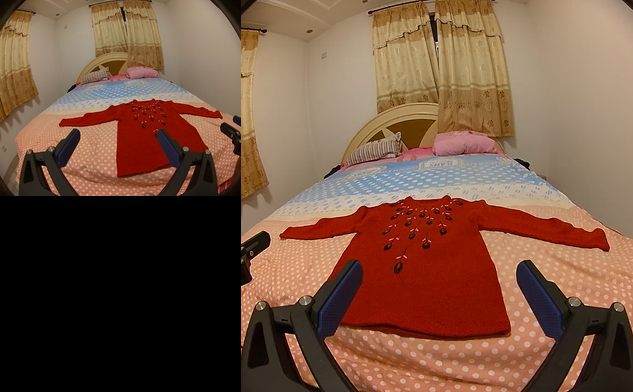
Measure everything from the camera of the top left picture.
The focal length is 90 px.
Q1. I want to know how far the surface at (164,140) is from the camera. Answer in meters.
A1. 0.09 meters.

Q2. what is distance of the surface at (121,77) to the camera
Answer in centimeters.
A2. Looks like 166 centimeters.

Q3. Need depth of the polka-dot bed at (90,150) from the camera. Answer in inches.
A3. It's about 13 inches away.

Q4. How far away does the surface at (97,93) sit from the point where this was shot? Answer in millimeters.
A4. 997 millimeters.

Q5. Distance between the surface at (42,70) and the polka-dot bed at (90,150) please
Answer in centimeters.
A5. 203 centimeters

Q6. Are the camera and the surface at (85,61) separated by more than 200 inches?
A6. no

